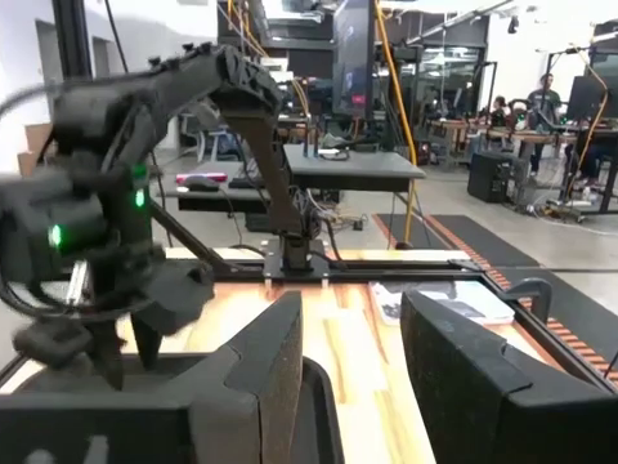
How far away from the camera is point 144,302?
0.369 metres

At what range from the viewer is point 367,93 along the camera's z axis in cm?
117.6

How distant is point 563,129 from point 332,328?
4541 millimetres

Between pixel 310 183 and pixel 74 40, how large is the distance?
27.46 inches

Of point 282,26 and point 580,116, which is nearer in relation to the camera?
point 580,116

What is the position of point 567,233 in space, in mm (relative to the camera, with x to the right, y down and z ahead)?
(2443, 18, 3859)

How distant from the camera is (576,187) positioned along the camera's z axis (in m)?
4.396

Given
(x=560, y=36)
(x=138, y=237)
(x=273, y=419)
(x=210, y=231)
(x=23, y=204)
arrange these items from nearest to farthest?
(x=273, y=419) → (x=23, y=204) → (x=138, y=237) → (x=210, y=231) → (x=560, y=36)

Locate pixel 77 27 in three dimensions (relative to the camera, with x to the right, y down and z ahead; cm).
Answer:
(-38.3, -33.9, 69.2)

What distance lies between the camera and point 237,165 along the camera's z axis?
158.3 cm

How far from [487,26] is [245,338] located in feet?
20.317

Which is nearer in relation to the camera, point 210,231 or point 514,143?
point 210,231

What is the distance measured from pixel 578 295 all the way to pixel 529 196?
6.997 feet

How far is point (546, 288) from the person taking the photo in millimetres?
745

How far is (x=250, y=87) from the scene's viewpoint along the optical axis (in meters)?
0.517

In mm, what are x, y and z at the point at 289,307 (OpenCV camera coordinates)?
(-4, 17, 91)

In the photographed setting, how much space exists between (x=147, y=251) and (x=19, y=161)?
5.679 metres

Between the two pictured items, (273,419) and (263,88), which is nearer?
(273,419)

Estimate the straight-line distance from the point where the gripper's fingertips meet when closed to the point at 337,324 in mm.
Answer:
587

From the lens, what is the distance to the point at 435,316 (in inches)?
3.38

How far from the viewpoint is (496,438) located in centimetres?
6.0

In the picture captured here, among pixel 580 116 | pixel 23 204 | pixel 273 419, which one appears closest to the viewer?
pixel 273 419

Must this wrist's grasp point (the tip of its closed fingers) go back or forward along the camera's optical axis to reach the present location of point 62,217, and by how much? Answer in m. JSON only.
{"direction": "forward", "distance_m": 0.200}

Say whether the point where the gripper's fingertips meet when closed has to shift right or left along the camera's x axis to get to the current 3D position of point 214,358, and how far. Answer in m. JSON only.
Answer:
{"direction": "left", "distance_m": 0.028}

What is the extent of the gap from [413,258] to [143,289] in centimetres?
68.1

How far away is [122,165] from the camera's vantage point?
0.336 metres

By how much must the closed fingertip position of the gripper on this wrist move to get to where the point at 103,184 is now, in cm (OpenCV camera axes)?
(-17.5, -5.6, 22.2)
